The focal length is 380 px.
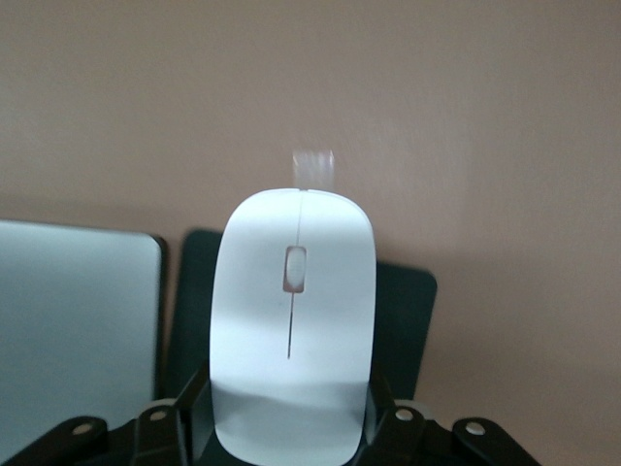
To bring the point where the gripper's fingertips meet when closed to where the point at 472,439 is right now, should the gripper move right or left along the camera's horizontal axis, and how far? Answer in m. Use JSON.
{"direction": "right", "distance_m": 0.052}

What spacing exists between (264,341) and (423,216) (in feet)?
0.457

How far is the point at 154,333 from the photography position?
0.236 metres

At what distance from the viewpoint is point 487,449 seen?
0.095 m

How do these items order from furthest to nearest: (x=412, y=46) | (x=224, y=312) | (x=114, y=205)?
(x=114, y=205)
(x=412, y=46)
(x=224, y=312)

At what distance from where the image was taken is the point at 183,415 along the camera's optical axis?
0.394 ft

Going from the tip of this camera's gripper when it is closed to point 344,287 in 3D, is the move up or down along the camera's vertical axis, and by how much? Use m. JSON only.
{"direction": "up", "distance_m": 0.045}

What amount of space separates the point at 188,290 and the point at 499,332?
0.652 ft

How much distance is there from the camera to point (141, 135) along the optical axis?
240 millimetres

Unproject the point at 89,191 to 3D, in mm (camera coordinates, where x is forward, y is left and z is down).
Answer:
(246, 147, -30)

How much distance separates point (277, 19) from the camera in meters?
0.228

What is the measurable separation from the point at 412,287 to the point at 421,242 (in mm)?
29

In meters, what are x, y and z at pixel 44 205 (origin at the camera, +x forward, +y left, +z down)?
(0.249, 0.180, -0.021)

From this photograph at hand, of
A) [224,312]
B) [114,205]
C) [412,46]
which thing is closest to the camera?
[224,312]

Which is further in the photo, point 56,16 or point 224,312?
point 56,16

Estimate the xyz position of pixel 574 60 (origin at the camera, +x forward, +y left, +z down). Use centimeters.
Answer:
(21.7, -15.2, -10.3)

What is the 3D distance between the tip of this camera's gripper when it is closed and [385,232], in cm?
11.0

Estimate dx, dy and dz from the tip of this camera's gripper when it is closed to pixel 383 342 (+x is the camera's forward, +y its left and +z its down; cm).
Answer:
(7.2, -5.5, 0.4)

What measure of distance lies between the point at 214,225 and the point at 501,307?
187 mm

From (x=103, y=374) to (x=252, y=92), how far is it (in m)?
0.204

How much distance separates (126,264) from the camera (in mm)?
234

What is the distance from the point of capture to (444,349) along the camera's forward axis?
237 millimetres

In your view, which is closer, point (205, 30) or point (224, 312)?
point (224, 312)

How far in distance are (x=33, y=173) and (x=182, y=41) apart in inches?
5.22

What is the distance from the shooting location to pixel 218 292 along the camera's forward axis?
13.2 cm

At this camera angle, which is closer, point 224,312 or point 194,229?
point 224,312

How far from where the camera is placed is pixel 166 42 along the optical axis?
23.4 cm
